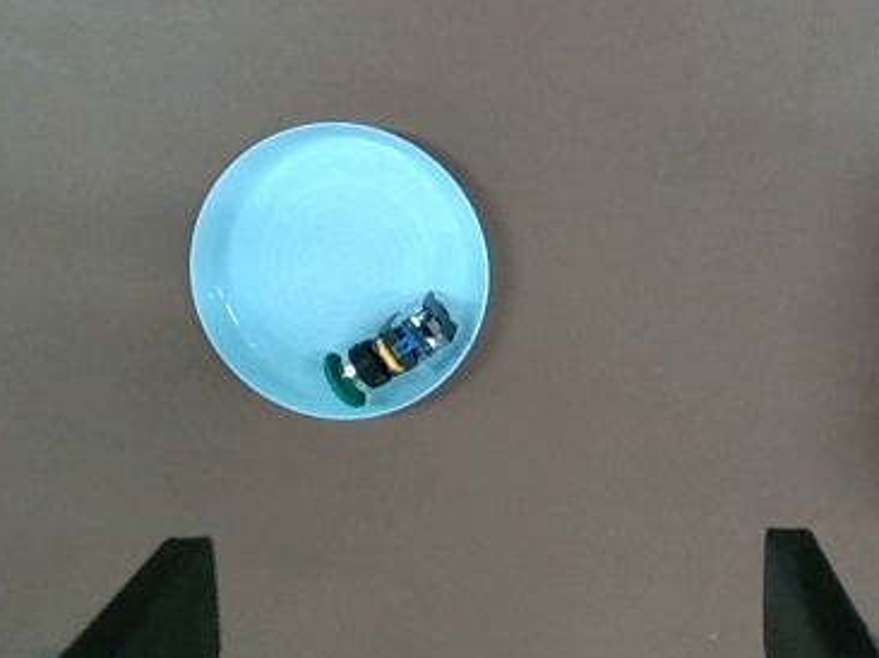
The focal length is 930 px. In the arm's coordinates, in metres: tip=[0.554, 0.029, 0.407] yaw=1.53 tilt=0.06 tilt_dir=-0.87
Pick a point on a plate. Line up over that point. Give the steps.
Plate: at (337, 224)
Where the gripper would land: (570, 213)
Gap right in the picture ≈ -0.144 m
Gap up in the picture ≈ -0.004 m
Picture right, in the arm's axes = (cos(yaw), sin(yaw)) = (cos(1.53), sin(1.53)) = (0.041, 0.999)
Picture up, in the arm's axes = (-sin(yaw), cos(yaw)) = (-0.999, 0.041)
Move = gap right × picture right + gap up × picture up = -0.144 × (0.041, 0.999) + (-0.004) × (-0.999, 0.041) = (-0.002, -0.144) m
New position = tip + move = (0.554, 0.029) + (-0.002, -0.144) = (0.552, -0.115) m
Length of the move = √((-0.002)² + (-0.144)²) = 0.144 m
Lined up before moving (within 0.02 m)? 0.144 ≥ 0.02, so no
